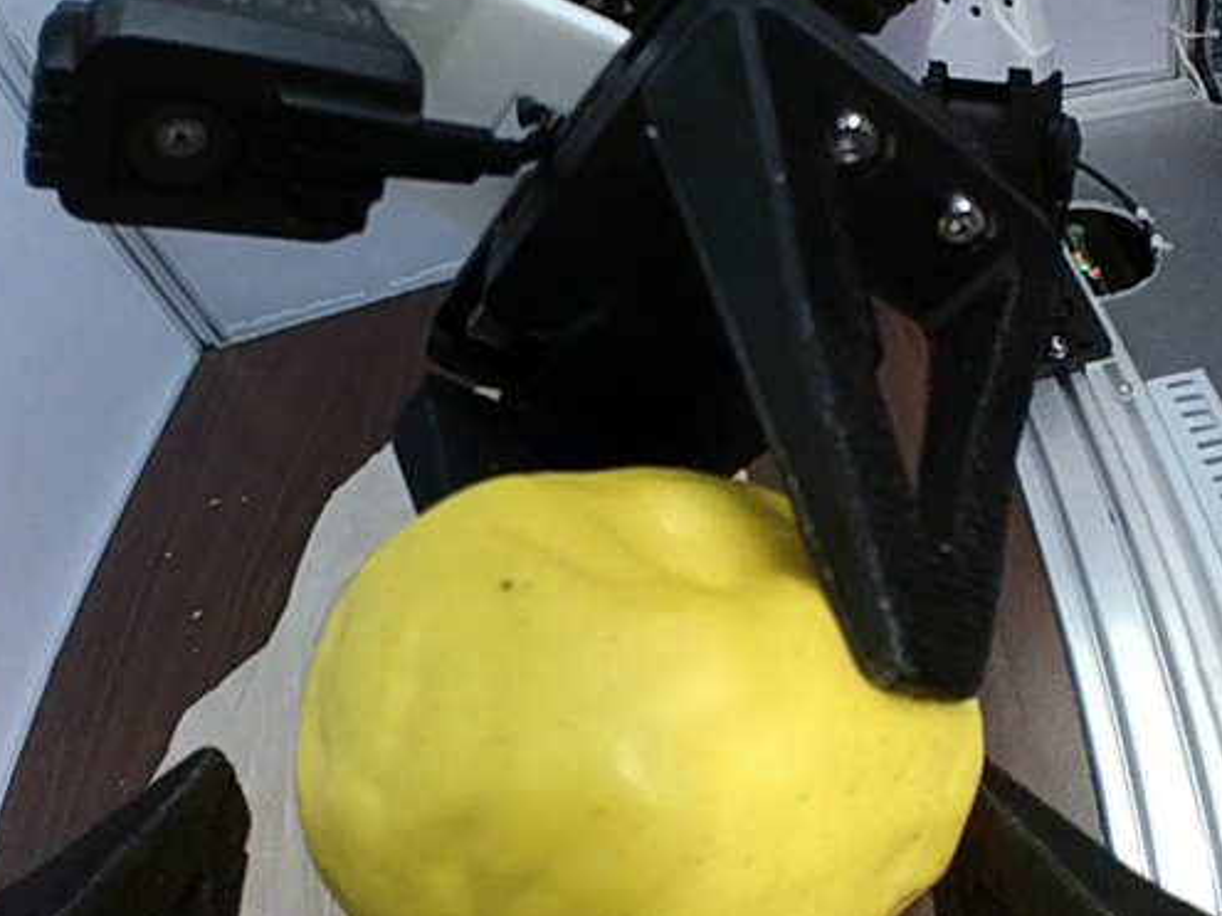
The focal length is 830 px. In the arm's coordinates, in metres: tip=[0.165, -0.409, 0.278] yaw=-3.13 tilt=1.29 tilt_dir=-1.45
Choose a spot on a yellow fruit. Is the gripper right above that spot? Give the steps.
Yellow fruit: pixel (593, 724)
Going straight down, the gripper lands at: (588, 811)
Gap right in the picture ≈ 0.016 m
Gap up in the picture ≈ -0.007 m (measured parallel to the ground, though from here the point appears above the landing spot)
Picture right, in the arm's axes = (cos(yaw), sin(yaw)) = (cos(-3.13), sin(-3.13)) = (-1.000, -0.012)
Picture up, in the arm's axes = (-sin(yaw), cos(yaw)) = (0.012, -1.000)
Move = gap right × picture right + gap up × picture up = 0.016 × (-1.000, -0.012) + (-0.007) × (0.012, -1.000) = (-0.016, 0.007) m
New position = tip + move = (0.165, -0.409) + (-0.016, 0.007) = (0.149, -0.402) m
Distance to move = √((-0.016)² + 0.007²) = 0.017 m
Lined up (within 0.02 m)? 0.017 < 0.02, so yes
